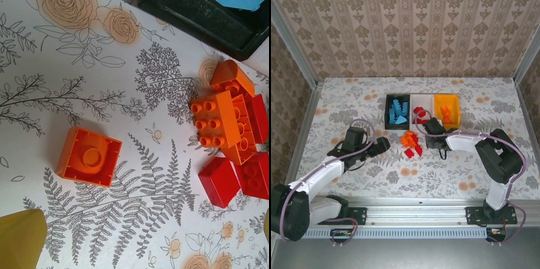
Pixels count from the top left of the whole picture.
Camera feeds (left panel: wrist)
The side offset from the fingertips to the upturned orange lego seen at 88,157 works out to 4.1 cm to the left.
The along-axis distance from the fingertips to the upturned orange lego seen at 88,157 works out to 5.1 cm.
